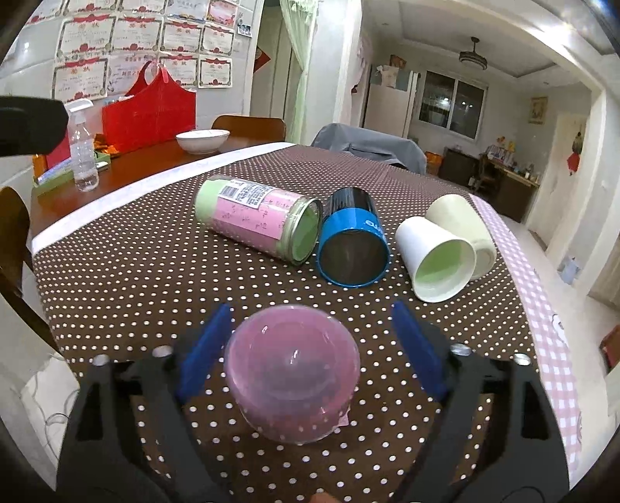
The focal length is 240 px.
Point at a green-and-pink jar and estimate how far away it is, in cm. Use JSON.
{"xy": [257, 220], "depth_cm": 21.7}
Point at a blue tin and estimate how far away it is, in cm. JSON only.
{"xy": [352, 247], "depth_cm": 20.6}
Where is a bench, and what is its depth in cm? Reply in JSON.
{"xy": [116, 271], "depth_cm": 18.8}
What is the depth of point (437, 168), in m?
4.107
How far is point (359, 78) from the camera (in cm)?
247.4
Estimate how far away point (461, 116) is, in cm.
361.6
